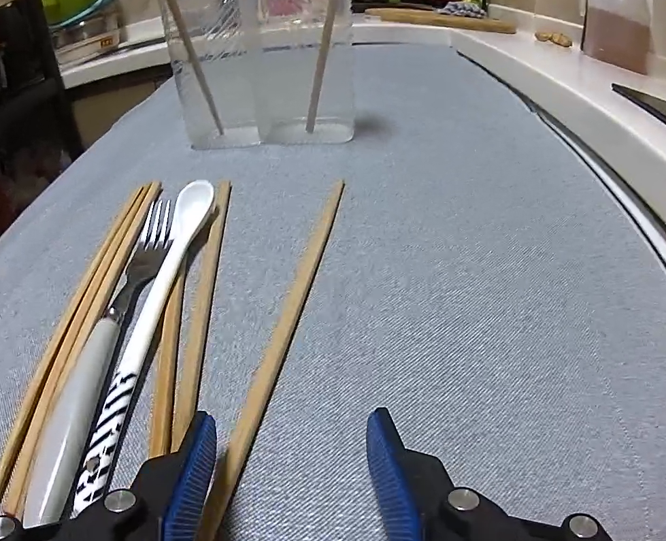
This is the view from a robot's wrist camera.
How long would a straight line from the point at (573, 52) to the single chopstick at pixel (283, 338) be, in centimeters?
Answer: 83.1 cm
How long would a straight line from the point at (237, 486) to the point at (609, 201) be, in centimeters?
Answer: 29.6 cm
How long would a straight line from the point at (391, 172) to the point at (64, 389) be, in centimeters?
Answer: 23.3 cm
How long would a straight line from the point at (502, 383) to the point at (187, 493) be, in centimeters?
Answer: 11.8 cm
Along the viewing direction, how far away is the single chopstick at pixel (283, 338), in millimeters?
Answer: 164 mm
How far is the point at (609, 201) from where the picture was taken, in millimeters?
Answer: 254 mm
